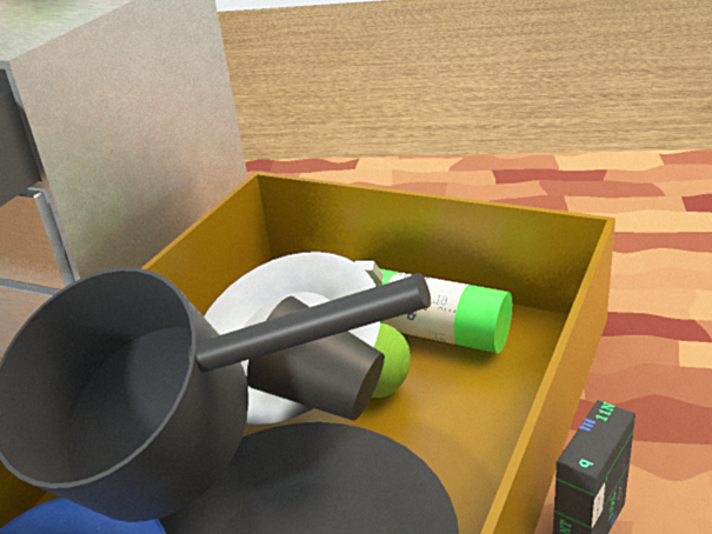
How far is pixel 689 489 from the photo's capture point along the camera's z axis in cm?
64.0

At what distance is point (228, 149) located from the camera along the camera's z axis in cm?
96.1

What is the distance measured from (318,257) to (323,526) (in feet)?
0.82

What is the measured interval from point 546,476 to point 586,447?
0.269 feet

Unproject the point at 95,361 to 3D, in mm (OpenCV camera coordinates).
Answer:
(-222, 81, 672)

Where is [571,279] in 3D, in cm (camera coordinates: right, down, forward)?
(21.5, 1.2, 80.9)

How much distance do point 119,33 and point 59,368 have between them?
0.33 meters

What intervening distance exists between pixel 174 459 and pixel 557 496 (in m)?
0.27

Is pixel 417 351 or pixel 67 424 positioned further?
pixel 417 351

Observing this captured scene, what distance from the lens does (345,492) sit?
25.83 inches

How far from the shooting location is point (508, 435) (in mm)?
699

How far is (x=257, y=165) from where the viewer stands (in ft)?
4.00

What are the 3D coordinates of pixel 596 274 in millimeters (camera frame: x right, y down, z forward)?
(207, 6, 700)

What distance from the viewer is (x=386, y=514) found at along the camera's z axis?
0.63m

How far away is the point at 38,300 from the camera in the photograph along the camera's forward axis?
769 millimetres

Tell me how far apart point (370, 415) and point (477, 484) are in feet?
0.40

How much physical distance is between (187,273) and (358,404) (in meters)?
0.30

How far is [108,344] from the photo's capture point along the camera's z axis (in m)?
0.67

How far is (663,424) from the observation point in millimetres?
700
